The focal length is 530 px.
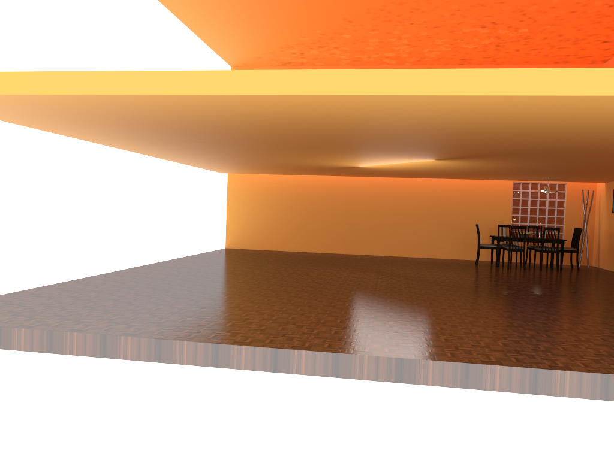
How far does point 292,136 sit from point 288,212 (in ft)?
21.8

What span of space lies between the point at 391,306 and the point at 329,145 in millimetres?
2021

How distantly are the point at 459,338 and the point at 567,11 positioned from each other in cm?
659

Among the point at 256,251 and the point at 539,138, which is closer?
the point at 539,138

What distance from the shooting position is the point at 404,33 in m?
9.58

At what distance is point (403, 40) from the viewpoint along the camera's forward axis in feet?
32.6

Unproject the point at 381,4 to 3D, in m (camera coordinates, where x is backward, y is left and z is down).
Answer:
(-8.27, -1.15, -3.51)

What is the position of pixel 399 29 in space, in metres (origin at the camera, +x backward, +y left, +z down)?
(-9.37, -1.63, -3.53)

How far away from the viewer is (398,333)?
13.8 ft

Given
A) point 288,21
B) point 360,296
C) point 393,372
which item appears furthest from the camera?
point 288,21

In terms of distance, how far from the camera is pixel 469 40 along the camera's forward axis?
32.2ft

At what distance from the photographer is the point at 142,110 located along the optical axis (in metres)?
4.33

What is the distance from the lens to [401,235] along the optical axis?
1175 cm

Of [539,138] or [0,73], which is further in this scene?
[539,138]

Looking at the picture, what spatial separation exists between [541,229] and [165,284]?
7851mm

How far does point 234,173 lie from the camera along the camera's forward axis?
1180cm

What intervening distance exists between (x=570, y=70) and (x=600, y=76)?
0.18 metres

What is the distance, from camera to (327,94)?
3.51 meters

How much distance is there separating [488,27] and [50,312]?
26.8 feet

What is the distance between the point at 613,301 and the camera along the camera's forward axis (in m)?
6.29

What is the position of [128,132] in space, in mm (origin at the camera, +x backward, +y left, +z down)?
(-5659, 1898, -1043)

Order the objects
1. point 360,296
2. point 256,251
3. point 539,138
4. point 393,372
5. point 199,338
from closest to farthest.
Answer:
point 393,372
point 199,338
point 539,138
point 360,296
point 256,251

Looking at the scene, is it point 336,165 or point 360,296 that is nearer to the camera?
point 360,296
